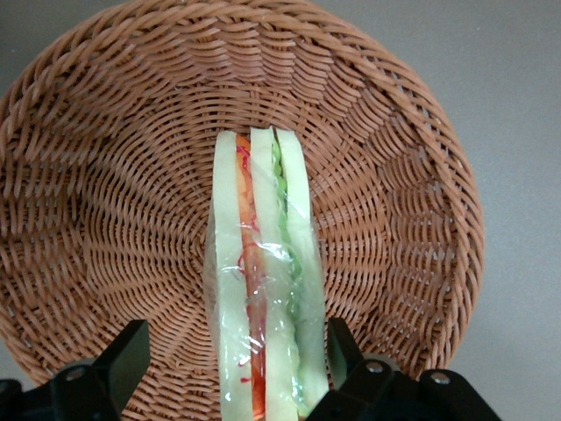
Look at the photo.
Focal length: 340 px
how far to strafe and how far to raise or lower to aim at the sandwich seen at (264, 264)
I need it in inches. 0.1 inches right and 1.3 inches up, then it's aligned.
